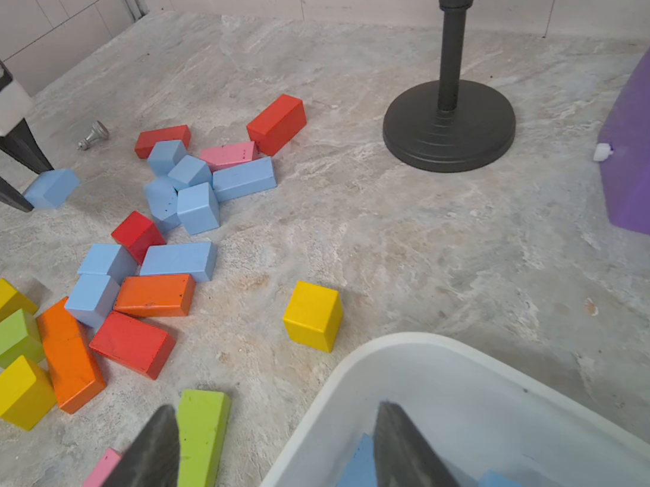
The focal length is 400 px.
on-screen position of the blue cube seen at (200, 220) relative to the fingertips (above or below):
Above.
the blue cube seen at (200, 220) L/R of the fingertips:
Left.
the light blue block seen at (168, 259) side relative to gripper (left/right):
Left.
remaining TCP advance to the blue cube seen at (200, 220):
25.8cm.
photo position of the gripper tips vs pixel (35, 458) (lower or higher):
Higher.
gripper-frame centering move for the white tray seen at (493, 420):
Right by 11.1cm; down by 10.3cm.
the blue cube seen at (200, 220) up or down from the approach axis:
Down.
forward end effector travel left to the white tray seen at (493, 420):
7.5cm.
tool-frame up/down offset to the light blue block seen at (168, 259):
Down by 11.6cm.
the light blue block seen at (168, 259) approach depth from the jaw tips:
22.5cm.
